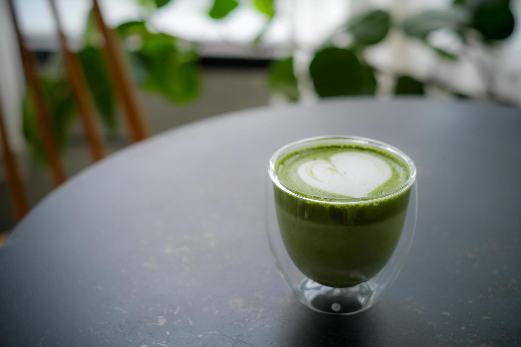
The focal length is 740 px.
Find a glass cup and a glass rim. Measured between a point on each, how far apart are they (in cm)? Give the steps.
Glass cup: at (340, 235), depth ≈ 38.2 cm
Glass rim: at (347, 140), depth ≈ 43.1 cm
Difference across the image ≈ 5.3 cm
Depth difference = 43.1 - 38.2 = 4.9 cm
Total distance = sqrt(difference across the image^2 + depth difference^2) = sqrt(5.3^2 + 4.9^2) = 7.2 cm
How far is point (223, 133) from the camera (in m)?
0.62
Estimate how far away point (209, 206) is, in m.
0.49
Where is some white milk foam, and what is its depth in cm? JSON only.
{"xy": [346, 173], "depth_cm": 40.0}
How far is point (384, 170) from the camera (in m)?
0.40
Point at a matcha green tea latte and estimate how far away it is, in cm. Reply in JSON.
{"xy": [341, 206], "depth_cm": 37.3}
